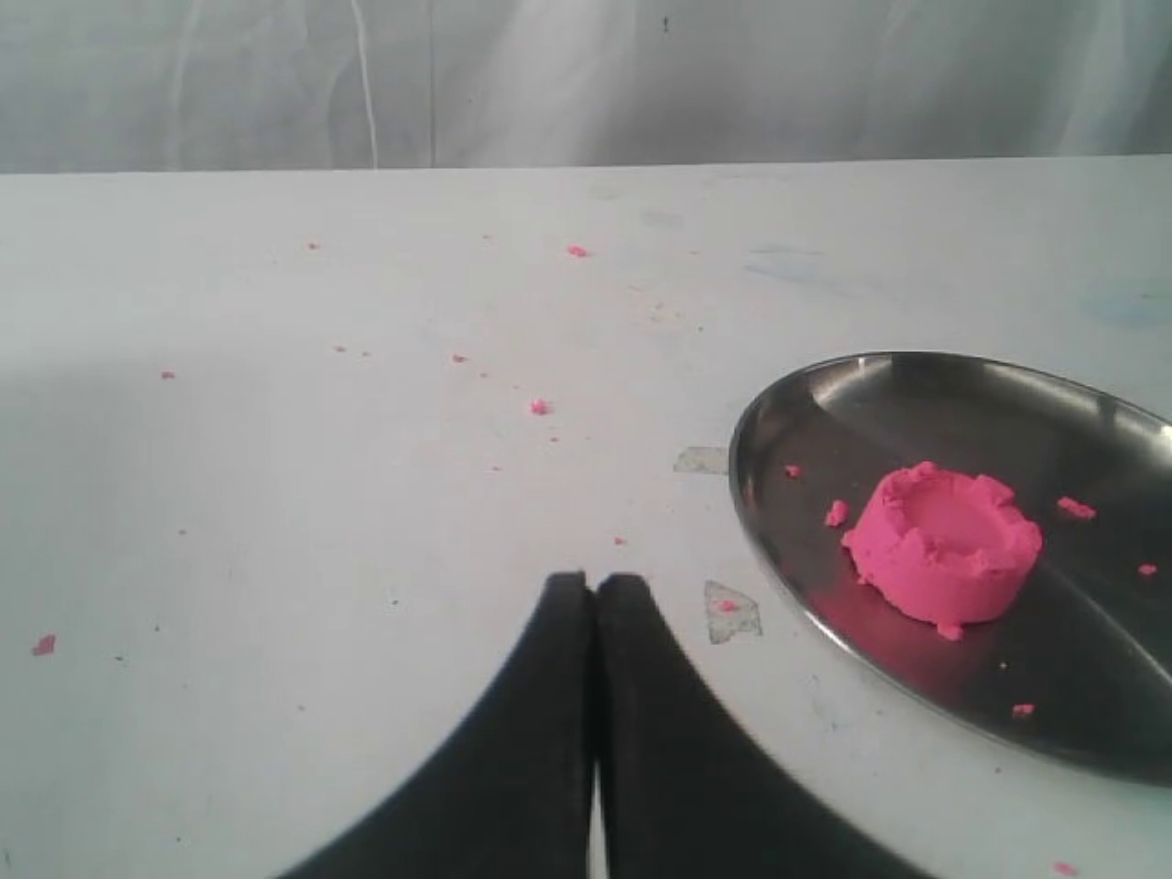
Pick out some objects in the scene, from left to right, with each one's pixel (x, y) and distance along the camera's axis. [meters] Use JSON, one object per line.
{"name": "pink dough", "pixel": [837, 513], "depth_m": 0.392}
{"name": "pink dough", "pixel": [944, 548], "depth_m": 0.341}

